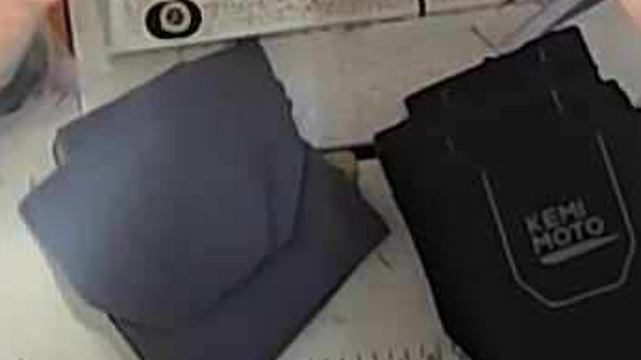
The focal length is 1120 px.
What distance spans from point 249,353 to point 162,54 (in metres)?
0.098

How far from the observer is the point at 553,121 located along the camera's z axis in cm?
31.9

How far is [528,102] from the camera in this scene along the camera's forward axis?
0.332 meters

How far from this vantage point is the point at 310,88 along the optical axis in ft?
1.179

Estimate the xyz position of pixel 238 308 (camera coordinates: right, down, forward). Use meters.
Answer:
(-0.025, 0.039, 0.344)

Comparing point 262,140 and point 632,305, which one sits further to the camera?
point 262,140

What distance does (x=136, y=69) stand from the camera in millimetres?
360

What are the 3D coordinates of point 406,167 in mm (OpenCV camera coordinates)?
(26, -4, 333)

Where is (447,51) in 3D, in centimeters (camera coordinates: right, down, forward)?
(4.1, -4.1, 35.7)

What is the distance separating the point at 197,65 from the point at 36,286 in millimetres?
85

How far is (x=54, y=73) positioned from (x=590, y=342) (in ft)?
0.608

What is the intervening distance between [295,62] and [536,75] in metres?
0.077

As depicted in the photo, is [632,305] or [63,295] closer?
[632,305]

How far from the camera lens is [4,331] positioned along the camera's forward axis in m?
0.356

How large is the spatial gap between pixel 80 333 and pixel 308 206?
82 millimetres

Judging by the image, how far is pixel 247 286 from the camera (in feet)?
1.127

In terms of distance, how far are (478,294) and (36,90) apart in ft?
0.507

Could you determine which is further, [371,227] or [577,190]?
[371,227]

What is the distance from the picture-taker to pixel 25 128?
1.182 feet

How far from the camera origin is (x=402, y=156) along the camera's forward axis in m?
0.335

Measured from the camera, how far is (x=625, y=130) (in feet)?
1.018
